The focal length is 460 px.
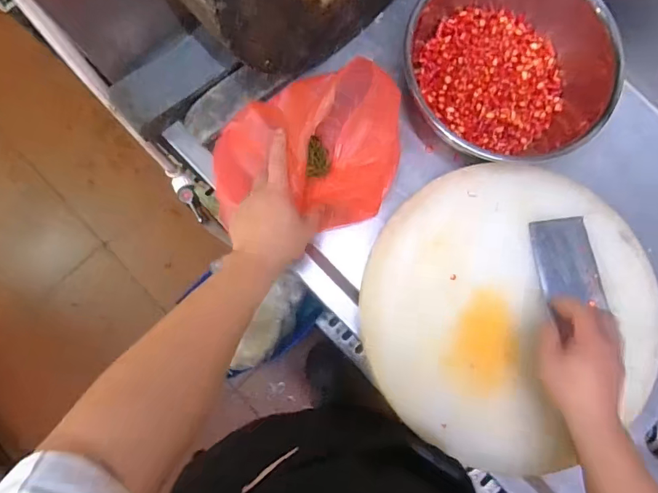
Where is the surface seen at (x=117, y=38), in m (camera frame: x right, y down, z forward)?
(-0.271, -0.268, 0.602)

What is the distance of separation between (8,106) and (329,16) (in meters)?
1.620

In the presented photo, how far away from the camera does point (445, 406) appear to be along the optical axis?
1.797 feet

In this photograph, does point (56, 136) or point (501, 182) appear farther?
point (56, 136)

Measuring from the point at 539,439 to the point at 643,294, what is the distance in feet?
0.773

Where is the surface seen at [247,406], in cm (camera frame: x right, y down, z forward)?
(-24.5, 48.5, 139.3)

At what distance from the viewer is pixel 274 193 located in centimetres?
52.3

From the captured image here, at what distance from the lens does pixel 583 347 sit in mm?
469

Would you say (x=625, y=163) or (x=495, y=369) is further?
(x=625, y=163)

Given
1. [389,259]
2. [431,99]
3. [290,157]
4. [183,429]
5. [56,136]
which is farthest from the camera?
[56,136]

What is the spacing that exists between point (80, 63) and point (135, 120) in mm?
89

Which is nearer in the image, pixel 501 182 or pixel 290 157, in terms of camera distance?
pixel 290 157

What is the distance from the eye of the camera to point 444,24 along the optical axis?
0.645 metres

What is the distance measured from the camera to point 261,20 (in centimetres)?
49.1

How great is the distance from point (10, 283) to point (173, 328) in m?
1.561

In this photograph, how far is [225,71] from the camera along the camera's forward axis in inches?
25.32

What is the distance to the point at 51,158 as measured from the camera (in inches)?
63.87

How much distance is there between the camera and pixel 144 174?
1465mm

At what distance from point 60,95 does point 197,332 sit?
1.488m

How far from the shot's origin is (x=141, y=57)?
634 millimetres

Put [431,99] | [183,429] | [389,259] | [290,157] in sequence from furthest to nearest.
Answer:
1. [431,99]
2. [389,259]
3. [290,157]
4. [183,429]

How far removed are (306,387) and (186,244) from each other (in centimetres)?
60.1

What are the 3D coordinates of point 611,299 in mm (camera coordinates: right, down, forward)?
(365, 68, 570)
